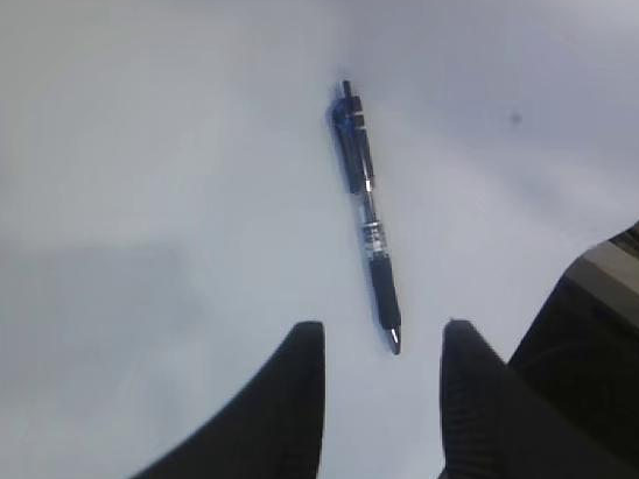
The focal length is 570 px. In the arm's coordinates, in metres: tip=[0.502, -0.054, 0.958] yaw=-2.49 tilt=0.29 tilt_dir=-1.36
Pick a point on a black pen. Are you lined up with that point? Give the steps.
Black pen: pixel (348, 120)
Spot straight below the gripper: (335, 233)
Offset right in the picture ≈ 0.005 m
Offset up in the picture ≈ 0.060 m
Picture right, in the arm's axes = (cos(yaw), sin(yaw)) = (cos(-2.49), sin(-2.49)) = (-0.795, -0.606)
Picture up, in the arm's axes = (-sin(yaw), cos(yaw)) = (0.606, -0.795)
Move = offset right × picture right + offset up × picture up = 0.005 × (-0.795, -0.606) + 0.060 × (0.606, -0.795) = (0.032, -0.051) m
Goal = tip + move = (0.502, -0.054) + (0.032, -0.051) = (0.534, -0.105) m
Distance to move = √(0.032² + (-0.051)²) = 0.060 m
Lined up (within 0.02 m)? 0.060 ≥ 0.02, so no
